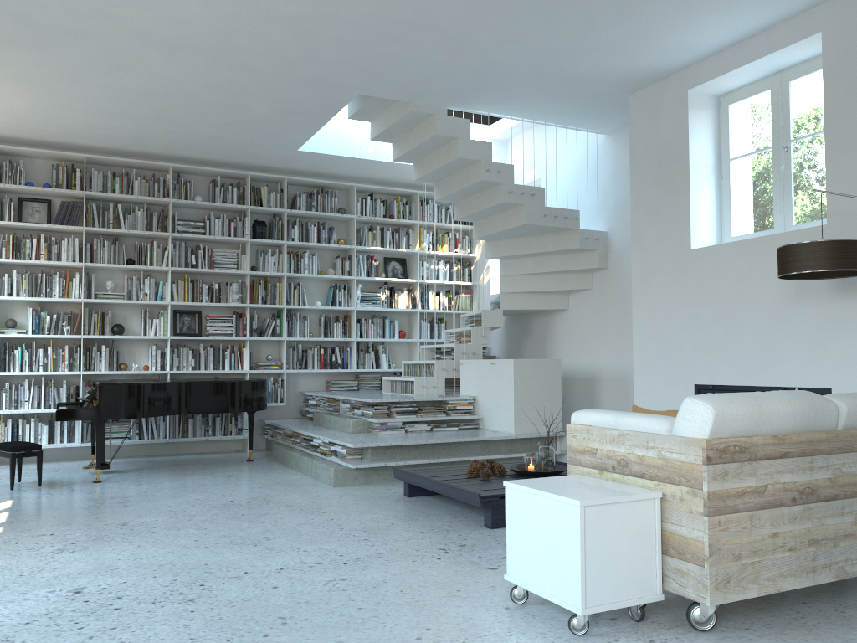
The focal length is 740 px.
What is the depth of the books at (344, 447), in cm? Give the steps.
Edges: (332, 447), (361, 448)
True size: about 24.3 cm
Size in pixels = sqrt((361 - 332)^2 + (448 - 447)^2) = 29 px
Distance from the camera = focal length * true size / size in pixels = 740 * 24.3 / 29 = 620.1 cm
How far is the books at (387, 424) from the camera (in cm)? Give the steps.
Edges: (369, 424), (402, 424)
True size: about 29.5 cm
Size in pixels = 402 - 369 = 33 px
Distance from the camera = focal length * true size / size in pixels = 740 * 29.5 / 33 = 661.5 cm
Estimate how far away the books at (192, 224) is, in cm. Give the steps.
Edges: (177, 223), (204, 224)
True size: about 30.0 cm
Size in pixels = sqrt((204 - 177)^2 + (224 - 223)^2) = 27 px
Distance from the camera = focal length * true size / size in pixels = 740 * 30.0 / 27 = 822.2 cm
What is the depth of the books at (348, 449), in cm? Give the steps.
Edges: (330, 447), (361, 452)
True size: about 26.1 cm
Size in pixels = sqrt((361 - 330)^2 + (452 - 447)^2) = 31 px
Distance from the camera = focal length * true size / size in pixels = 740 * 26.1 / 31 = 623.0 cm
